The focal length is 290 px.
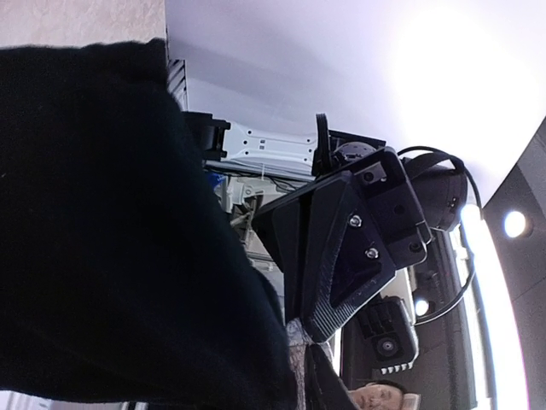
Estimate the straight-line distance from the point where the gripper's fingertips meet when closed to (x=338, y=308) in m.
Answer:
0.037

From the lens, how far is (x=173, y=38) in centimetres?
55.7

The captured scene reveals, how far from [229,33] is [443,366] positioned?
3280 millimetres

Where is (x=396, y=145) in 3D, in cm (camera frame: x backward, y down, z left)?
(-70.3, -14.3, -31.2)

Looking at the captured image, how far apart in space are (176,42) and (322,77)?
1.078ft

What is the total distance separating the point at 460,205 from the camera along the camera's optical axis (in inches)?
8.34

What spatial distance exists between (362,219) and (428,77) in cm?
56.9

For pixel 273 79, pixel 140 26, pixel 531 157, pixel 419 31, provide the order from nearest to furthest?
pixel 140 26 → pixel 419 31 → pixel 273 79 → pixel 531 157

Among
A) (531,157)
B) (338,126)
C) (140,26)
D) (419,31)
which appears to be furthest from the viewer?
(531,157)

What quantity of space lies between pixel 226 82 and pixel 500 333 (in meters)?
0.809

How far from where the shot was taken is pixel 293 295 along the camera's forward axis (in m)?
0.119

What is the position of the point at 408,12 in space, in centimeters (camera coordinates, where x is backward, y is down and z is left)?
(-45.8, -36.7, -26.3)

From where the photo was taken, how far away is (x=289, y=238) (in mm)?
149

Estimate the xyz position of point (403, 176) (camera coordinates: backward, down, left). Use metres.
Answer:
(-0.157, -0.015, -0.074)

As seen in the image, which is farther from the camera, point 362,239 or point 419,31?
point 419,31

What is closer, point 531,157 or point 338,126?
point 338,126

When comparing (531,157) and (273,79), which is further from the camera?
(531,157)

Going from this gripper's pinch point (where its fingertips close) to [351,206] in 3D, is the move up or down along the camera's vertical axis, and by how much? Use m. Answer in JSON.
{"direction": "up", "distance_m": 0.051}

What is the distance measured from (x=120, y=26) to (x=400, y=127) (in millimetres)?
620

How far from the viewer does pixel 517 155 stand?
0.640 m

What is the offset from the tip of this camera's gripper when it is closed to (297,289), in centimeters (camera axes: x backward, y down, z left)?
(-2.9, -1.6, -1.0)

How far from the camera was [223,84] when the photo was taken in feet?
2.105

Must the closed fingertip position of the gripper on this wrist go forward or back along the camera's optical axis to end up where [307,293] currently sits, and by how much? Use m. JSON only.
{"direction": "forward", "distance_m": 0.022}

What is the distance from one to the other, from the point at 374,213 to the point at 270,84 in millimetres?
544

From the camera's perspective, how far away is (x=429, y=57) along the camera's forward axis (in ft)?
1.700

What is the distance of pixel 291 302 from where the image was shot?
0.116 metres

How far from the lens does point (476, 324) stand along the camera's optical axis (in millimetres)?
519
